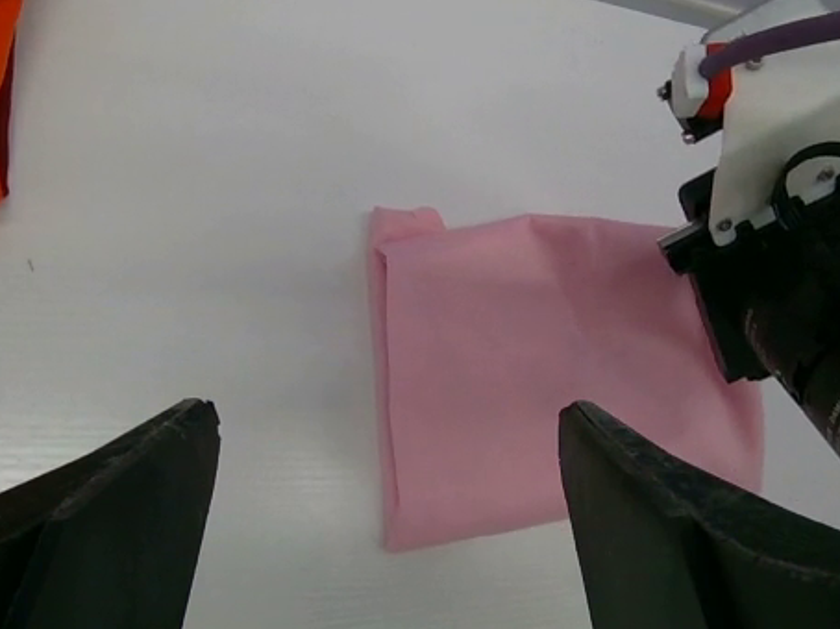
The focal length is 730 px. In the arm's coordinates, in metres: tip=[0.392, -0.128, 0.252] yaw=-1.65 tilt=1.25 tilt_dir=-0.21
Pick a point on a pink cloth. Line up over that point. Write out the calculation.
Pink cloth: pixel (509, 320)
Where the gripper would land: (227, 509)
Error right in the picture ≈ 0.147 m
Error up in the picture ≈ 0.109 m
Picture right, in the arm's axes = (cos(yaw), sin(yaw)) = (cos(-1.65), sin(-1.65)) = (-0.079, -0.997)
Picture up, in the arm's axes = (-sin(yaw), cos(yaw)) = (0.997, -0.079)
Move = error right × picture right + error up × picture up = 0.147 × (-0.079, -0.997) + 0.109 × (0.997, -0.079) = (0.097, -0.155) m
Goal = tip + move = (0.392, -0.128) + (0.097, -0.155) = (0.489, -0.283) m
Length of the move = √(0.097² + (-0.155)²) = 0.183 m
Lined up to begin with (within 0.02 m)? 0.183 ≥ 0.02, so no
